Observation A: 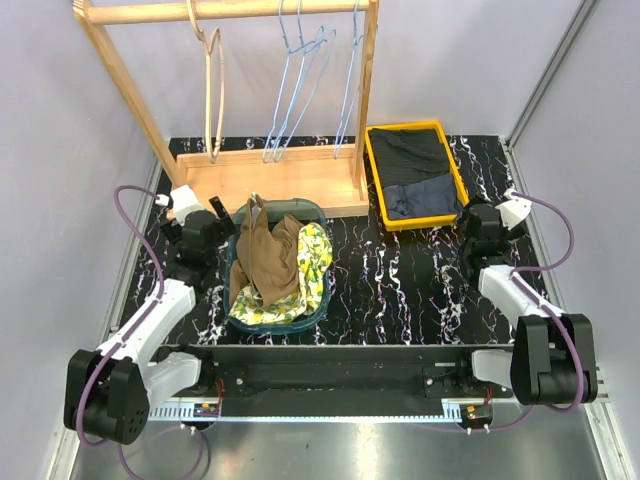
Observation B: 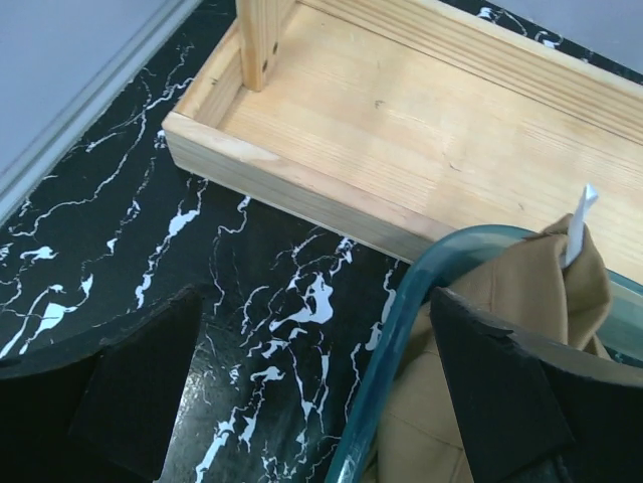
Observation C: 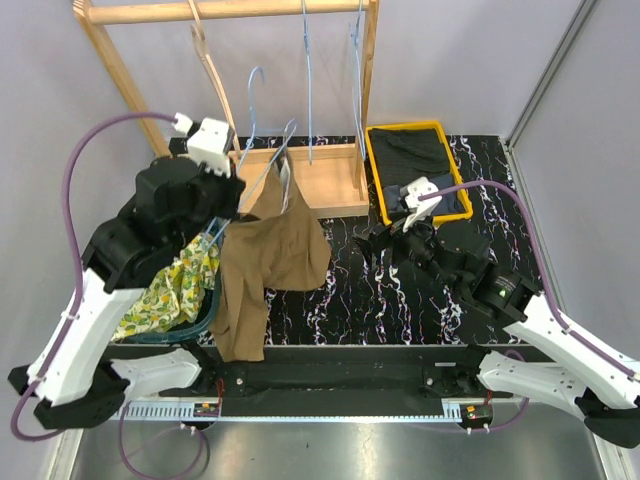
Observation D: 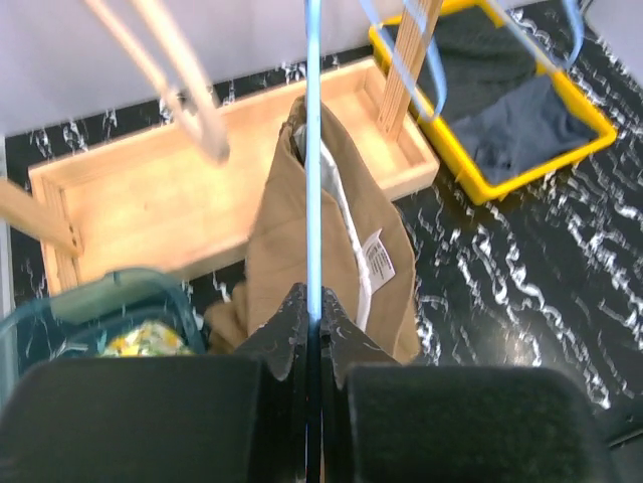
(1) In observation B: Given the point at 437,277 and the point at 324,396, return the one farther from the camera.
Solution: The point at 324,396
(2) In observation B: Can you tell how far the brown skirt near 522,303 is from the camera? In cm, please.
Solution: 18.6cm
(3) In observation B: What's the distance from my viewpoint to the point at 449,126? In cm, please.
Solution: 37.2cm
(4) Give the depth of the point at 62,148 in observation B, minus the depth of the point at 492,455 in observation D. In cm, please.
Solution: 28.6cm
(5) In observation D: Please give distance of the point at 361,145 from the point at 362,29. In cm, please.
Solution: 23.1cm
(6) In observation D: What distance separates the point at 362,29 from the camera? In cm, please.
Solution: 70.5cm
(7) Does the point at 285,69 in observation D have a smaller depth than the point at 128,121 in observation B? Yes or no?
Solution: No
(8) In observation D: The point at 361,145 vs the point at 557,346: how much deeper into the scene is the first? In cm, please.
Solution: 11.5cm
